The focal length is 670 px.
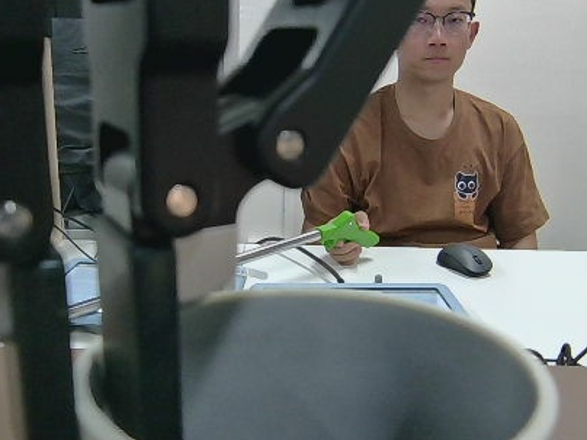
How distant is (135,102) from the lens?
0.098 m

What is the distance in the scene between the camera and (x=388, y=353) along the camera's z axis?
0.157 metres

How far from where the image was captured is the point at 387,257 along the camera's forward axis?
1264 millimetres

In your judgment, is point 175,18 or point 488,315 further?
point 488,315

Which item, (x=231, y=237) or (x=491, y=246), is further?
(x=491, y=246)

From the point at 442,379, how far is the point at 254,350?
0.141 ft

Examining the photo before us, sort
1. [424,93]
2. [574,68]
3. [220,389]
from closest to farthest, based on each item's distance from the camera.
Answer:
[220,389] < [424,93] < [574,68]

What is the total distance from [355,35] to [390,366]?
80 mm

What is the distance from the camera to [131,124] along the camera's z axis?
10.1 cm

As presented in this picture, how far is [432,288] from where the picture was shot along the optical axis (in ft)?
3.365

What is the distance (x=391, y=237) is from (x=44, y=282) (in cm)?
142.5

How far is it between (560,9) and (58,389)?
264.5cm

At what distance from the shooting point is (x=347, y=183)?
149.9 cm

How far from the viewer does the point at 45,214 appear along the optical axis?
3.76 inches

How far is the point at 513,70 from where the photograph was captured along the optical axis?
2.491m

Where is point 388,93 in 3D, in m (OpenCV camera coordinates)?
(0.210, -0.282, 1.515)

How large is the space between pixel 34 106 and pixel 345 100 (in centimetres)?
5.0

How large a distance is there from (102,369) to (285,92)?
0.194ft

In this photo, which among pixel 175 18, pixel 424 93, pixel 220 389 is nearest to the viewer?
pixel 175 18

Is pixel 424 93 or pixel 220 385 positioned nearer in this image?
pixel 220 385

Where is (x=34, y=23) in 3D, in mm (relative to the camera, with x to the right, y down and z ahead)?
(-33, -25, 84)

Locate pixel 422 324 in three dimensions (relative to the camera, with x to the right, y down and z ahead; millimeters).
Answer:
(28, 23, 152)

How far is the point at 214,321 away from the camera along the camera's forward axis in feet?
0.513
